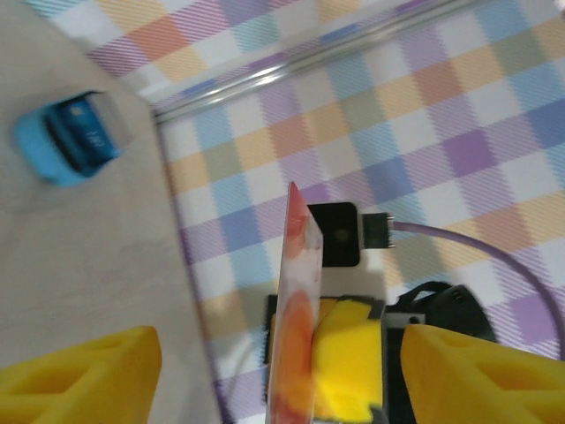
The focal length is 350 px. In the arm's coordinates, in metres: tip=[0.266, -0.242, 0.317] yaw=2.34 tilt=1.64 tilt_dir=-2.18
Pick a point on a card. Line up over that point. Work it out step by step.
Card: at (296, 308)
Where the gripper would land: (273, 346)
Offset right in the picture ~ 0.005 m
Offset up in the picture ~ 0.023 m
Picture right, in the arm's axes = (cos(yaw), sin(yaw)) = (cos(2.34), sin(2.34)) = (-0.696, 0.718)
Picture up, in the arm's axes = (-sin(yaw), cos(yaw)) = (-0.718, -0.696)
Move = offset right * picture right + offset up * picture up = 0.005 * (-0.696, 0.718) + 0.023 * (-0.718, -0.696) = (-0.020, -0.012) m
Goal = tip + move = (0.266, -0.242) + (-0.020, -0.012) = (0.246, -0.254) m
Length of the move = sqrt((-0.020)**2 + (-0.012)**2) = 0.023 m
Lined up already (within 0.02 m)? 0.023 >= 0.02, so no
